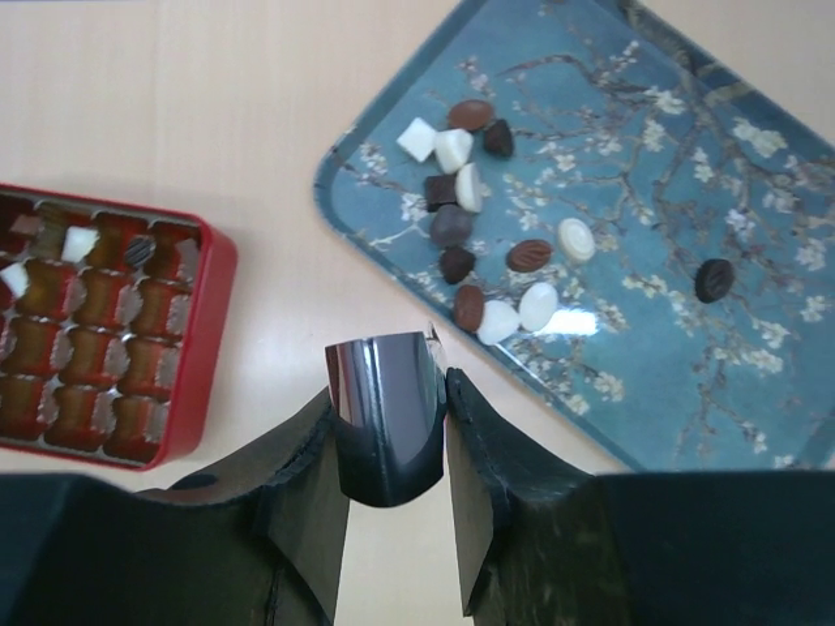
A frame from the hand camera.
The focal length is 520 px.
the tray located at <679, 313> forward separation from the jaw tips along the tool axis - 18.1 centimetres
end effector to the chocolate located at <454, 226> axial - 22.2 centimetres
